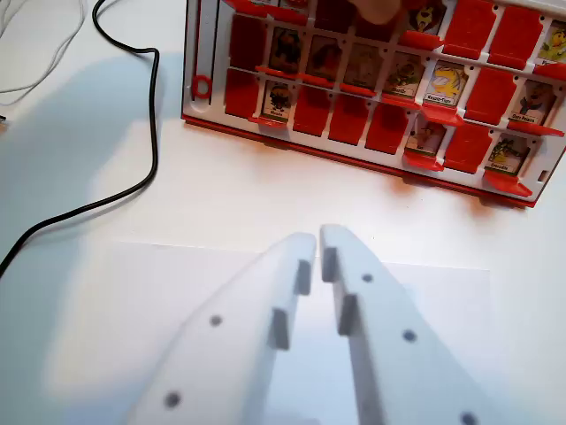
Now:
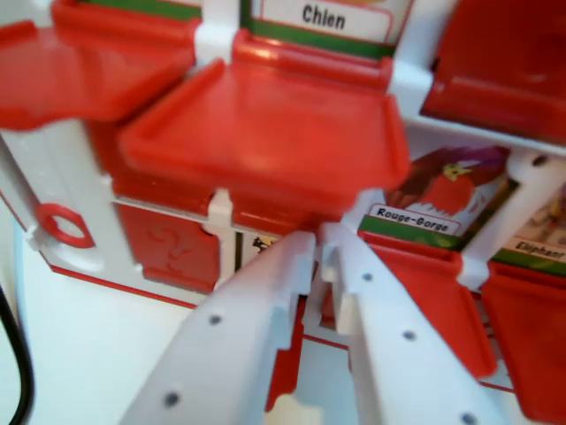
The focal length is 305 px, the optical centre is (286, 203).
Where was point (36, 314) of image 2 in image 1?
[165, 140]
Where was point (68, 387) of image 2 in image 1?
[175, 169]
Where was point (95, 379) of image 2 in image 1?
[189, 166]
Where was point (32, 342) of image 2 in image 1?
[161, 151]
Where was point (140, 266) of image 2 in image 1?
[225, 106]
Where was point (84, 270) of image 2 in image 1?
[198, 113]
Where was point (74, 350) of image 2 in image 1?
[181, 154]
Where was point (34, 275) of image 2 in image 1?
[167, 125]
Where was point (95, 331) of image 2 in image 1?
[192, 147]
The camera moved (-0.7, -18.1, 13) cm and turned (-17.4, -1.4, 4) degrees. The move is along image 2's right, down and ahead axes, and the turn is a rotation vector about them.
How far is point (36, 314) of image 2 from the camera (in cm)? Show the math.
Same point in image 1: (165, 140)
Lens distortion: small
Without the rotation = (165, 140) rotated by (17.4, 1.4, -4) degrees = (152, 45)
Shift in y = 45 − 314 = -269 px
Pixels from centre = 45 − 203 = -158 px
Depth = (focal length × move down − pixels from centre × move ahead) ÷ shift = (305 × (-18.1) − (-158) × 13) ÷ (-269) = (-5520.5 − (-2054)) ÷ (-269) = -3466.5 ÷ (-269) = 12.9 cm
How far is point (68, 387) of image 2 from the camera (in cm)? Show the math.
Same point in image 1: (175, 169)
Lens distortion: small
Without the rotation = (175, 169) rotated by (17.4, 1.4, -4) degrees = (169, 78)
Shift in y = 78 − 387 = -309 px
Pixels from centre = 78 − 203 = -125 px
Depth = (focal length × move down − pixels from centre × move ahead) ÷ shift = (305 × (-18.1) − (-125) × 13) ÷ (-309) = (-5520.5 − (-1625)) ÷ (-309) = -3895.5 ÷ (-309) = 12.6 cm
